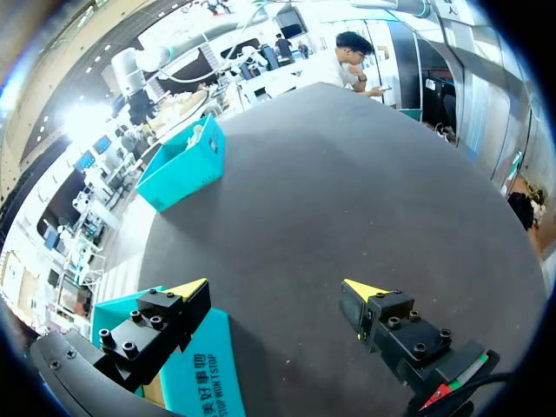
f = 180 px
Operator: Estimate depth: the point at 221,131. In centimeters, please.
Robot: It's roughly 75.1 cm from the lens.
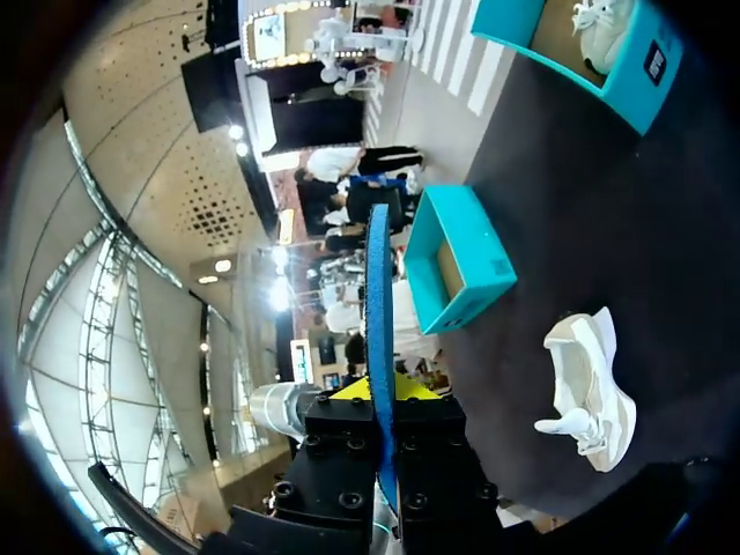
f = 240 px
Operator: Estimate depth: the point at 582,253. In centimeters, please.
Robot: It's roughly 30.9 cm from the lens.
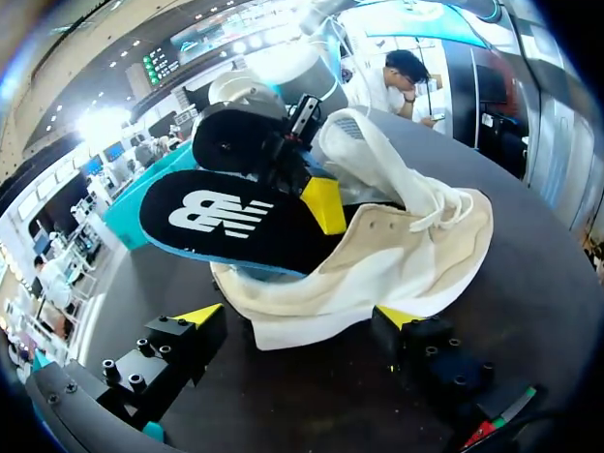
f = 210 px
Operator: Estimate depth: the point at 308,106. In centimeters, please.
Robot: It's roughly 15.4 cm from the lens.
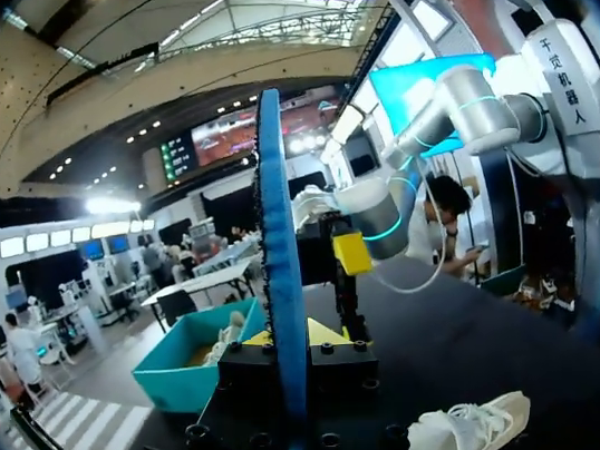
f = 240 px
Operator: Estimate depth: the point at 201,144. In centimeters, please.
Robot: It's roughly 622.3 cm from the lens.
